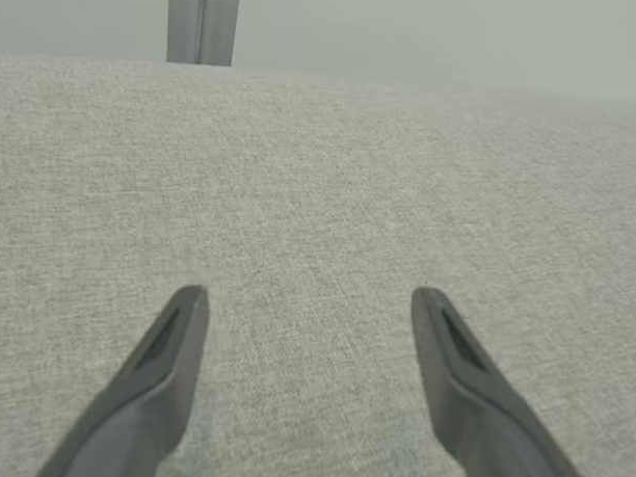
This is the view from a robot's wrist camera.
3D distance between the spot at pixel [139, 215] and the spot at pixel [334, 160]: 9.1 centimeters
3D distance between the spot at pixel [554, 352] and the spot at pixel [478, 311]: 2.6 centimeters
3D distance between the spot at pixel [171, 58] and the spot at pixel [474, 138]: 41.4 centimeters
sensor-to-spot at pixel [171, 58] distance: 57.7 centimeters
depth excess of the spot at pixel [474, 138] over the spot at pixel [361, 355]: 14.2 centimeters
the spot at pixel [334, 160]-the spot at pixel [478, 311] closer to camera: the spot at pixel [478, 311]
